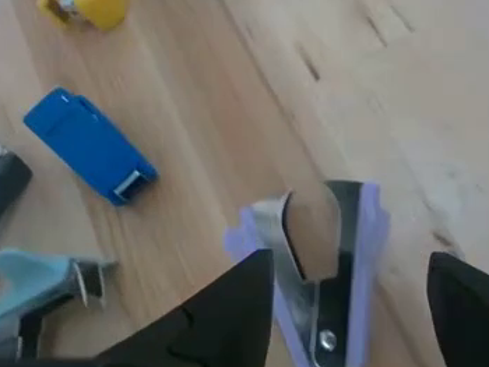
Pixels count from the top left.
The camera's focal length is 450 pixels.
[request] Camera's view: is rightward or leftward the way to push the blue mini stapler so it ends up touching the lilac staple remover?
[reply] rightward
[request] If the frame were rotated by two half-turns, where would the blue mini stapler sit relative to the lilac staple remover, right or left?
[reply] left
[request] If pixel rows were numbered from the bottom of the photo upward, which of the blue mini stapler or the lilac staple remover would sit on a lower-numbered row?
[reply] the lilac staple remover
